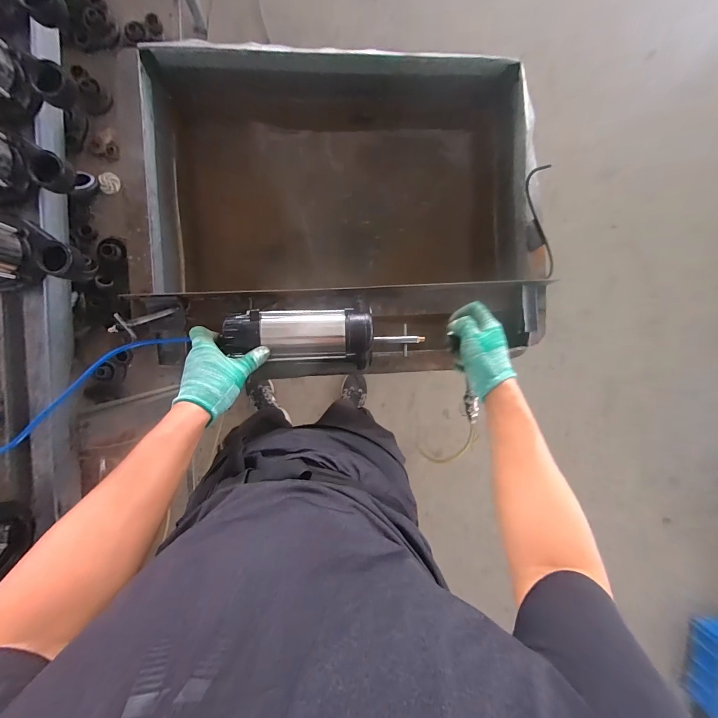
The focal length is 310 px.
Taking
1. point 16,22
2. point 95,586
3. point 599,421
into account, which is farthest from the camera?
point 599,421

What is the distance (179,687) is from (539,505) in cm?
37.4

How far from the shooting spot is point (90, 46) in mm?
1160

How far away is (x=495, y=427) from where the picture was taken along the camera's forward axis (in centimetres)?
42.8

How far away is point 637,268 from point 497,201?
124.7 cm

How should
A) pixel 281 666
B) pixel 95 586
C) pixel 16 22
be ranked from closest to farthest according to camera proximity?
pixel 281 666
pixel 95 586
pixel 16 22

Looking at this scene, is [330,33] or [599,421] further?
[599,421]

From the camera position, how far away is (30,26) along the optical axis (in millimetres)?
500

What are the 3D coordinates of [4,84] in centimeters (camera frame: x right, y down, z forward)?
(-53.6, -41.6, 47.3)

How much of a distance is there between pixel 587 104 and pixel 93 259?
7.302 ft

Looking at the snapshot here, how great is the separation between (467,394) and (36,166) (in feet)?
2.54

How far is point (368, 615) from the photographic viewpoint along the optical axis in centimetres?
20.1

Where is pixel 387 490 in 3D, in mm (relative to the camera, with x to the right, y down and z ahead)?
(39, 178, 424)

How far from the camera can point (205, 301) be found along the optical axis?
55.7 cm

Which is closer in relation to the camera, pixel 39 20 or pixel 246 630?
pixel 246 630

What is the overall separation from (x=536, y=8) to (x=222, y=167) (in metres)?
1.66

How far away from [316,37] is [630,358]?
2110mm

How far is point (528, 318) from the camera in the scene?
59.2 cm

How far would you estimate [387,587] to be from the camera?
8.74 inches

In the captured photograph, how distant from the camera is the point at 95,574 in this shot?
283 millimetres

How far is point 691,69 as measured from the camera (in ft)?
4.61

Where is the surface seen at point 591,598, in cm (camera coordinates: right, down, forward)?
(21.6, 22.2, 29.1)

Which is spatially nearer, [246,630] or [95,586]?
[246,630]
